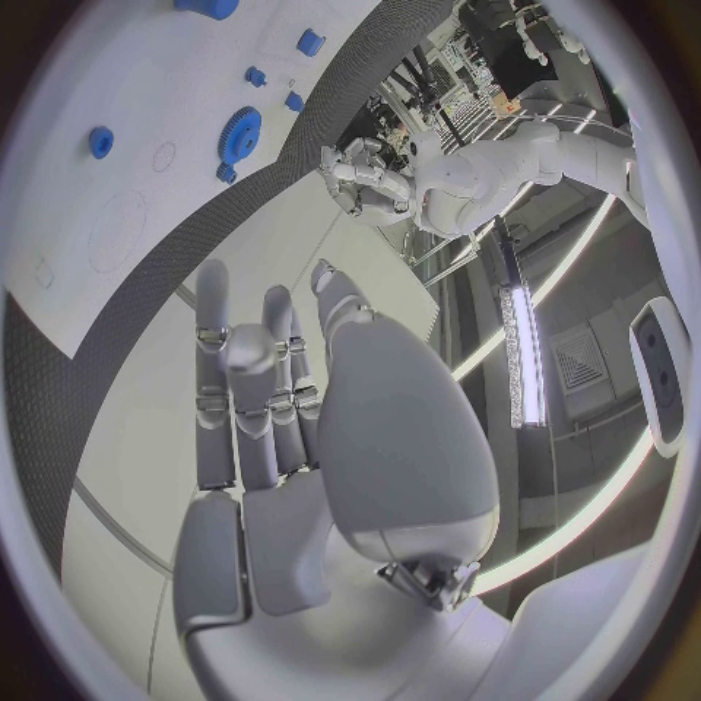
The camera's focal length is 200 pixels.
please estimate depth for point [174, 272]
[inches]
Maybe 9.3in.
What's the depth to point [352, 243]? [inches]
Depth: 53.5in.
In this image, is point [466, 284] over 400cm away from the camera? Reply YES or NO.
NO.
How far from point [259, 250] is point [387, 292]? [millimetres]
Estimated: 993mm.
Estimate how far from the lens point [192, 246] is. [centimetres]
The camera is 24.9cm from point [192, 246].
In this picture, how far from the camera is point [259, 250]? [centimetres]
The depth is 109.8cm.
